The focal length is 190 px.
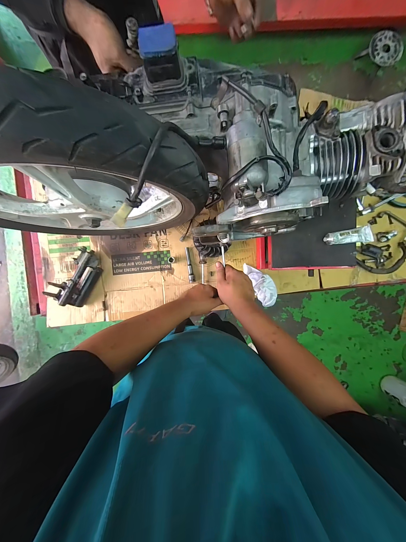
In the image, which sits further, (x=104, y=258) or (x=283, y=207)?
(x=104, y=258)

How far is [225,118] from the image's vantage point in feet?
0.947

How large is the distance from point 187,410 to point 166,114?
42.7cm

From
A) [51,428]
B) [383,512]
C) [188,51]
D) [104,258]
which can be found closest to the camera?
[383,512]

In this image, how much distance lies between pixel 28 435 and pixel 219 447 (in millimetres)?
190

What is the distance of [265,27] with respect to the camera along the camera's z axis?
118.9cm

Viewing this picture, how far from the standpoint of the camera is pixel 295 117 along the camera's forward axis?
31.4cm

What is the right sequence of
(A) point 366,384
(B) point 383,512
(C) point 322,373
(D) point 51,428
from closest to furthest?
(B) point 383,512, (D) point 51,428, (C) point 322,373, (A) point 366,384

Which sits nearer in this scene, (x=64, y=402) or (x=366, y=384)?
(x=64, y=402)

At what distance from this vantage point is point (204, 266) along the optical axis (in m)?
0.653

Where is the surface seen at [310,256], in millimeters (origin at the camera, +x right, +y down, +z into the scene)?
(299, -41, 519)

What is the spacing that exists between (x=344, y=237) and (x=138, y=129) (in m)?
0.524

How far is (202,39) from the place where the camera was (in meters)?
1.182

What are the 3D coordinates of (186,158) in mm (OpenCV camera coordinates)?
(-24, -160, 265)

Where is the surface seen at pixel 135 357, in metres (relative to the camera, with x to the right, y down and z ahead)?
(-0.110, 0.142, 0.305)

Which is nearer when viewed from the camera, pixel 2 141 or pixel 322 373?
pixel 2 141

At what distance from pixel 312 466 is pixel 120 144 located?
370 millimetres

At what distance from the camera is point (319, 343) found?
4.647 ft

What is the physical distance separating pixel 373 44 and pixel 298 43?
469 mm

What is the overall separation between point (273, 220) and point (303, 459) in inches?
12.00

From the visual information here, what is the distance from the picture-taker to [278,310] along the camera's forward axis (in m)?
1.372

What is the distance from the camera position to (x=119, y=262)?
2.125ft

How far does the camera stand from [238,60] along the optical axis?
1.267 metres
